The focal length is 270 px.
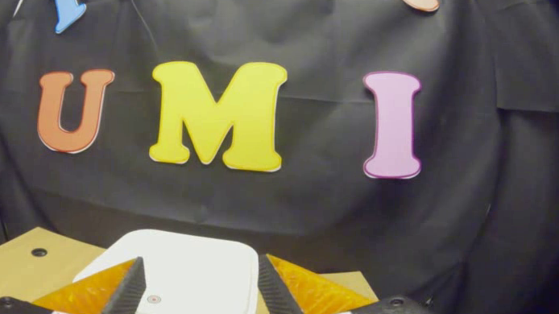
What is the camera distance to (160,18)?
584mm

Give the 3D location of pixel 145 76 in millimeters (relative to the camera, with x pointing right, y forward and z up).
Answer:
(-347, 589, 251)

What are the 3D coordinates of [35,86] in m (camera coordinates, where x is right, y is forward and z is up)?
(-0.799, 0.539, 0.279)

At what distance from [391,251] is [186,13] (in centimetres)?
99.4

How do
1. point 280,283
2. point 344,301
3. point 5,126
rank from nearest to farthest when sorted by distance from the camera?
point 344,301, point 280,283, point 5,126

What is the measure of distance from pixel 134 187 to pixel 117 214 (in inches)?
4.40

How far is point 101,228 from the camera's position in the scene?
596 millimetres

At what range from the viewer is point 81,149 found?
56.6 centimetres

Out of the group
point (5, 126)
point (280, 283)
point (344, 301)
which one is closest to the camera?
point (344, 301)

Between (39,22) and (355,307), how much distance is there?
1213mm

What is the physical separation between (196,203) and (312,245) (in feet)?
1.111

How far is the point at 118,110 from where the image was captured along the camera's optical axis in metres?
0.580

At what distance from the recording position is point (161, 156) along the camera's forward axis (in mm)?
607

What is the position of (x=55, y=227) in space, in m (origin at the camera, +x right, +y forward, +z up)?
(-0.721, 0.584, -0.289)

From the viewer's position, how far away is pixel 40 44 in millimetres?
536

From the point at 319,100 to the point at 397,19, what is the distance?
0.394 meters

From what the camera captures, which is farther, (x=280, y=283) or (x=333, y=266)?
(x=333, y=266)

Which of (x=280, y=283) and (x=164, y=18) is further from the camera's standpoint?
(x=164, y=18)

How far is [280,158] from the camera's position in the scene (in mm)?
630

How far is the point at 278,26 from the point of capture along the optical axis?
0.615 meters

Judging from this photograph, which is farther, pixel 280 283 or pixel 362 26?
pixel 362 26

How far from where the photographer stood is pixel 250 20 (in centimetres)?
61.1

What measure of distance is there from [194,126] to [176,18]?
371 millimetres
